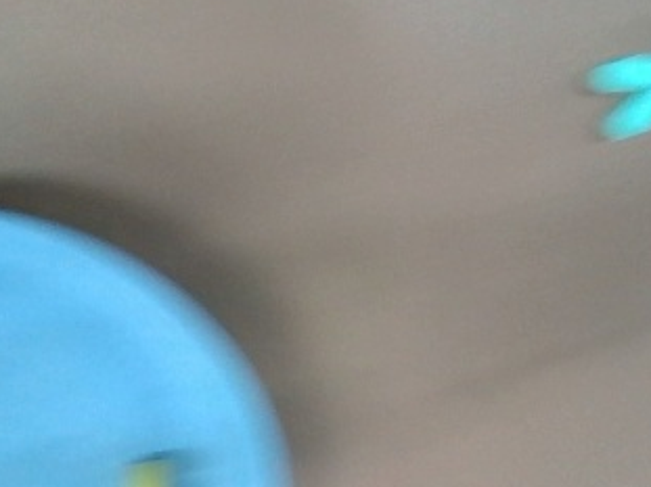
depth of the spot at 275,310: 10.3 inches
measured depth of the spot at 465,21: 9.4 inches
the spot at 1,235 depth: 9.2 inches
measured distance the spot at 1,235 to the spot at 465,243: 5.6 inches
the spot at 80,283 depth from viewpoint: 9.6 inches
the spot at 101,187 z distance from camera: 9.6 inches
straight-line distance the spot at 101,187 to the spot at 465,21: 4.6 inches
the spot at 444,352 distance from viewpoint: 10.7 inches
